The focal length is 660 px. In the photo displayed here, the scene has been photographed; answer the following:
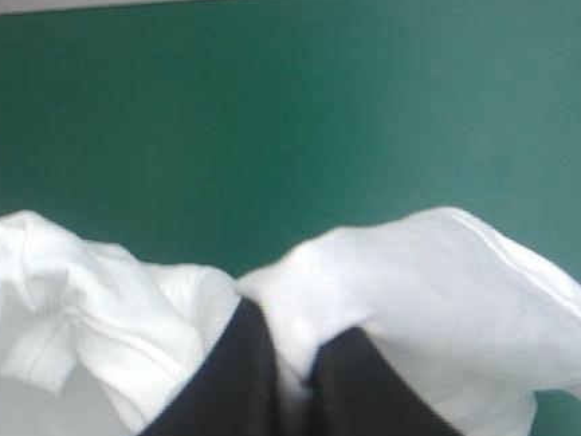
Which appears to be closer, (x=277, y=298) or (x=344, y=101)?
(x=277, y=298)

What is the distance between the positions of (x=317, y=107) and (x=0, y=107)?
0.318 m

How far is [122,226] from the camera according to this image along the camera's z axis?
1.768 ft

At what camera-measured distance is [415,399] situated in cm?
8.4

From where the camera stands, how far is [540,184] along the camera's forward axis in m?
0.451

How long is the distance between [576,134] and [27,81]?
1.610ft

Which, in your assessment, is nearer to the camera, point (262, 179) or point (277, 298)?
point (277, 298)

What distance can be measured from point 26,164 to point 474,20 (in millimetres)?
405

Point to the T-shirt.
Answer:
(440, 294)

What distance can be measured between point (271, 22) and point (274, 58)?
0.130 feet

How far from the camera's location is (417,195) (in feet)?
1.556

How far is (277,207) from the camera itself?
19.86 inches

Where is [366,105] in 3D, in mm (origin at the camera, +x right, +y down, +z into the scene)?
(60, -88, 513)

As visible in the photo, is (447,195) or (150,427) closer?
(150,427)

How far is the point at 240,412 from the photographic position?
3.16 inches

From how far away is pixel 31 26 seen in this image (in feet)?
2.174

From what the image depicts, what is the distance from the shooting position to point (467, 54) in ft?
1.650

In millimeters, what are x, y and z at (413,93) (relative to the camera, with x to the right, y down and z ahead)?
(95, -96, 505)
